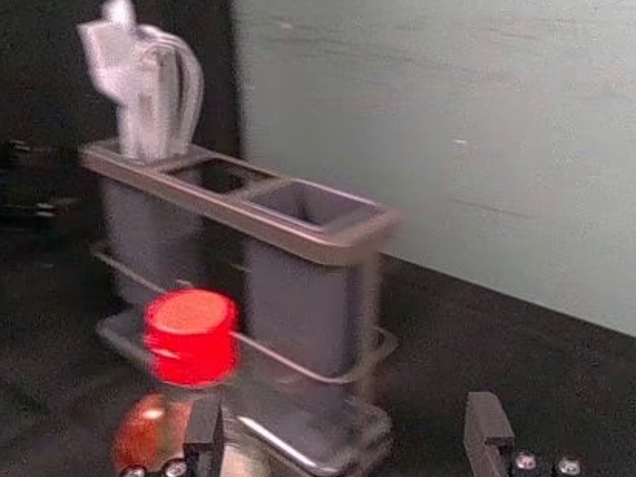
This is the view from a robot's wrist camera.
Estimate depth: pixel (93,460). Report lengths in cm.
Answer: I'd say 38.3cm.
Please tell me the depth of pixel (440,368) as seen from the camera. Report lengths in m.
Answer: I'd estimate 0.471m.
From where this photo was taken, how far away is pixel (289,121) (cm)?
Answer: Estimated at 102.4cm.
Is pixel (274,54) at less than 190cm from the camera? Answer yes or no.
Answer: Yes.
